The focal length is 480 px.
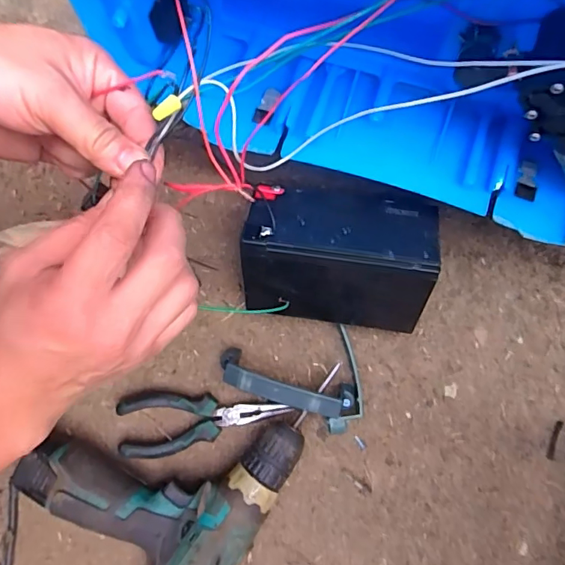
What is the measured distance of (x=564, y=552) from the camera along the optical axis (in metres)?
0.415

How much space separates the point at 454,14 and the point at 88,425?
1.431 ft

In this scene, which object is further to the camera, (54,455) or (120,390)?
(120,390)

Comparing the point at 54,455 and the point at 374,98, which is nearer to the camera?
the point at 374,98

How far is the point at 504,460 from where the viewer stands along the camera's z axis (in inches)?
17.06

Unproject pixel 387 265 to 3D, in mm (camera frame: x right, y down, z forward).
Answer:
(78, -12, 358)

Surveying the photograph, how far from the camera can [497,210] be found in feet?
1.126

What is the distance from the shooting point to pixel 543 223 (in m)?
0.342

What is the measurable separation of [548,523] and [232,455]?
28.4 centimetres

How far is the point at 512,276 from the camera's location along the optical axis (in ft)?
1.522

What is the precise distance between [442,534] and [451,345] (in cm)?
16.6

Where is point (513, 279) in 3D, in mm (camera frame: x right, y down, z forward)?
(222, -3, 464)

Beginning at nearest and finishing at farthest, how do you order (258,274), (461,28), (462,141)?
(461,28) < (462,141) < (258,274)

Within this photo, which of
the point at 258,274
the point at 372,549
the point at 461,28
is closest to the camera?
the point at 461,28

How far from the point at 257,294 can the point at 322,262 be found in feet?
0.225

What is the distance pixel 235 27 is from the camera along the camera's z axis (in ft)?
1.181

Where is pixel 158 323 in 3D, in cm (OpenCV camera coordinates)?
(-6.4, 2.1, 25.0)

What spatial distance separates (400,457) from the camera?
44.3cm

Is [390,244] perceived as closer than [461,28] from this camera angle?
No

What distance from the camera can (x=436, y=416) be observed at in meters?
0.443

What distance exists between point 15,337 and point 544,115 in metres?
0.288

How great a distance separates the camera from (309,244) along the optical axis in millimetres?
361

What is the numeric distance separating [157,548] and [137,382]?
14.3 centimetres
